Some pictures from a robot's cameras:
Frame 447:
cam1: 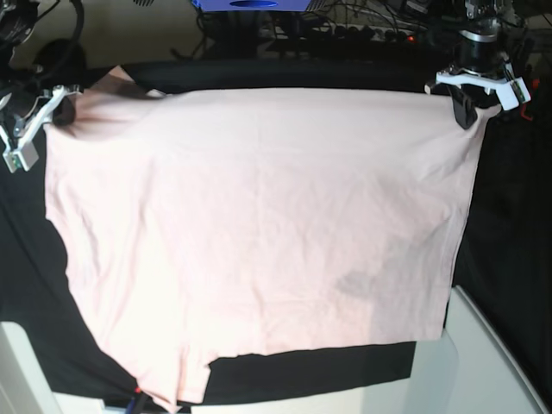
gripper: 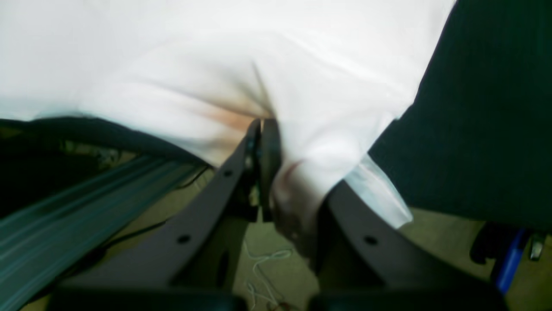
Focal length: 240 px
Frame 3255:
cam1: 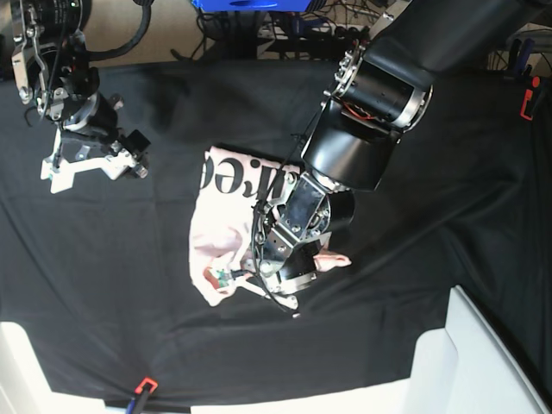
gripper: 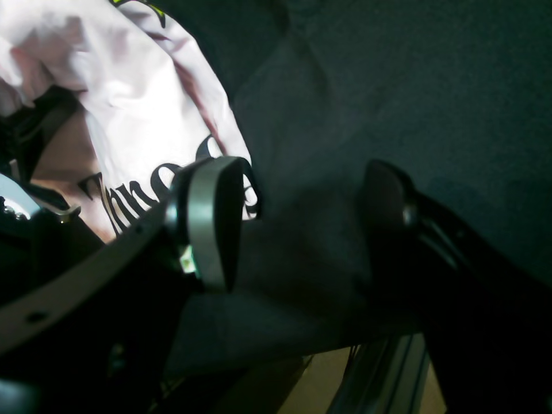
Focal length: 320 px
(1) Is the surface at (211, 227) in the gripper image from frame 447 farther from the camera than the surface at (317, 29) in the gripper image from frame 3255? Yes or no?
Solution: no
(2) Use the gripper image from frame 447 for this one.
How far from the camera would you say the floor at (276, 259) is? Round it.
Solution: roughly 114 cm
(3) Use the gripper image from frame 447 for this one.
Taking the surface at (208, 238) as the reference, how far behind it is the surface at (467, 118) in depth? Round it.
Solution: roughly 11 cm
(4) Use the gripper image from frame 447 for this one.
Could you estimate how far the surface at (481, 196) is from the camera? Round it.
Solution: roughly 19 cm
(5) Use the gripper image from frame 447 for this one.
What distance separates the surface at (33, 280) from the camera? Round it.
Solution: roughly 23 cm
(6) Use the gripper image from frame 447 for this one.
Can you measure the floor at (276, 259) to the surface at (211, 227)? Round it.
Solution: roughly 118 cm
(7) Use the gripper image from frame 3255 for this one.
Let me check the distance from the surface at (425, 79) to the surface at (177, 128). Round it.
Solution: roughly 18 cm
